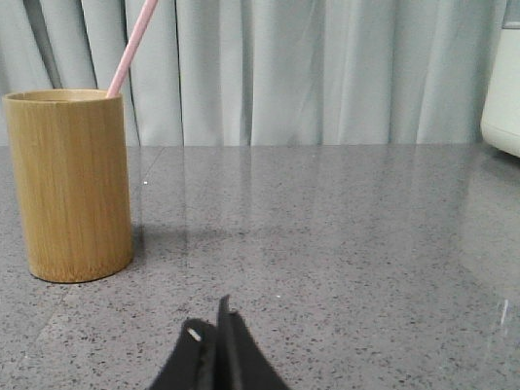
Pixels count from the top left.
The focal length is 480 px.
From the tips of the fingers, how far is it to the chopstick at (132, 47)? Answer in metres. Leave out the unit. -> 0.266
What's the remaining forward stroke to the bamboo cylinder at (73, 186)? Answer in metres. Leave out the unit. -> 0.214
Operator question: is the bamboo cylinder at (73, 186) to the gripper's left in this view? Yes or no? -> yes
